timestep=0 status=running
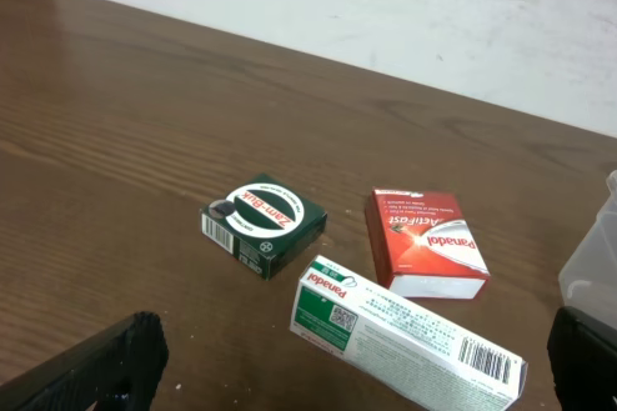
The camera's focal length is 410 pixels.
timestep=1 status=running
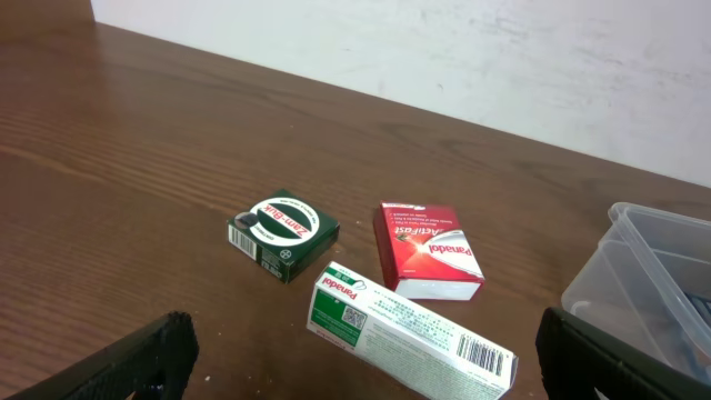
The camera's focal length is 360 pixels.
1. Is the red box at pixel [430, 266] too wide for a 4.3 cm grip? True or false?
true
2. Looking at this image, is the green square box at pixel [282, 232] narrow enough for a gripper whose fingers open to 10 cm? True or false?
true
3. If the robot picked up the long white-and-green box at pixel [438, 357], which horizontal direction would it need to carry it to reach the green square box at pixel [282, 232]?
left
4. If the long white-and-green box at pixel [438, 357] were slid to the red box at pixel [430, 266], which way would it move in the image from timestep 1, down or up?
up
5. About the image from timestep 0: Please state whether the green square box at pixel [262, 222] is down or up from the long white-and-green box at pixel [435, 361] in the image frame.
up
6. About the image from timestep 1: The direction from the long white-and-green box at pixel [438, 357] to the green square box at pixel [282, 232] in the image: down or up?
up
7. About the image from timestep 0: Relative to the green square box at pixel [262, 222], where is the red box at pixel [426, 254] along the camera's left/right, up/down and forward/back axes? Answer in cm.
right by 11.3 cm, down by 2.2 cm and forward by 0.3 cm
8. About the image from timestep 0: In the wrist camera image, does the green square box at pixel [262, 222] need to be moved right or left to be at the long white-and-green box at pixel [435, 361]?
right
